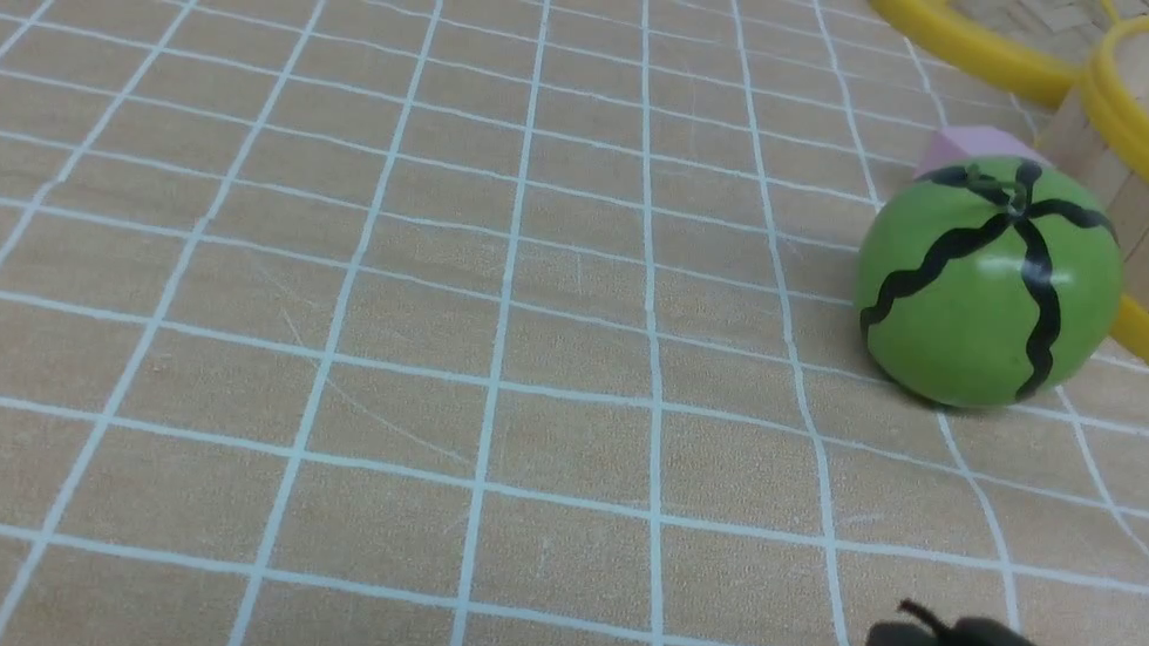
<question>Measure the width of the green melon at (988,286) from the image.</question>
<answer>7.2 centimetres.</answer>
